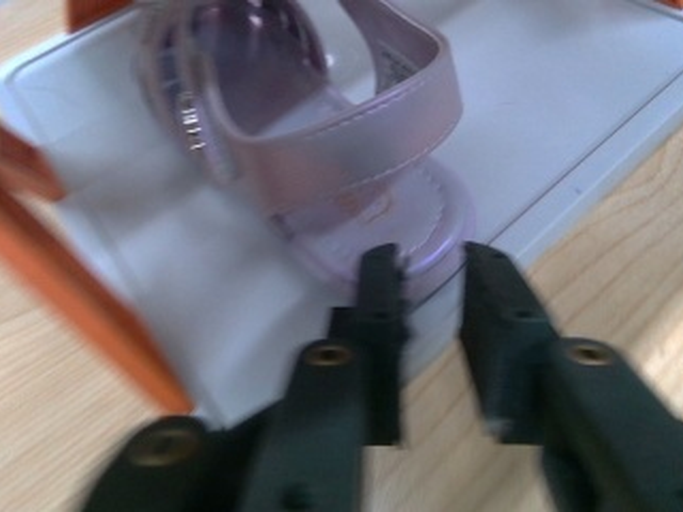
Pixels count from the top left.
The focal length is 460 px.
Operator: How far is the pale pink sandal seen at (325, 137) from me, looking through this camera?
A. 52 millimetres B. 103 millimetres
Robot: B.
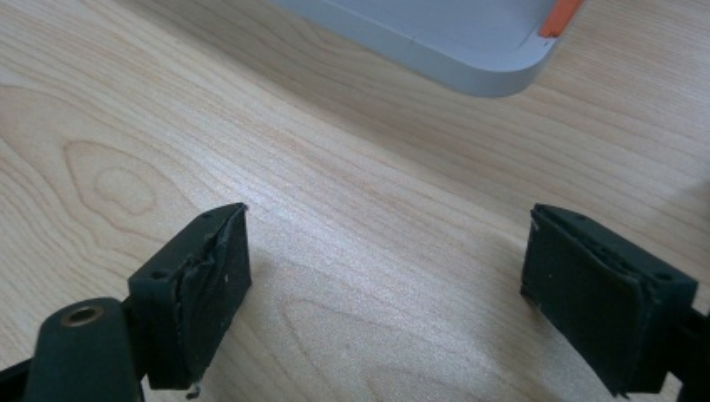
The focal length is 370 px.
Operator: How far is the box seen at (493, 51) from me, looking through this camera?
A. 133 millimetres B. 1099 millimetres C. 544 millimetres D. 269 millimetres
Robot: A.
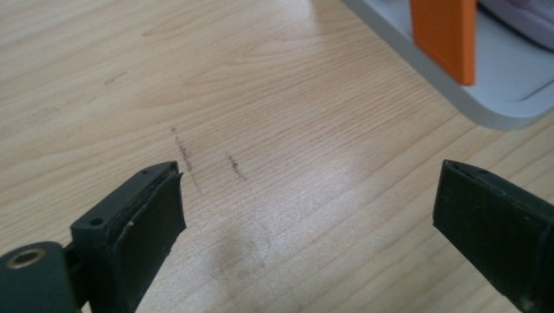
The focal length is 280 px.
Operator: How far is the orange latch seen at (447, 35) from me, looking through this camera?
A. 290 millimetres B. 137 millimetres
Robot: B.
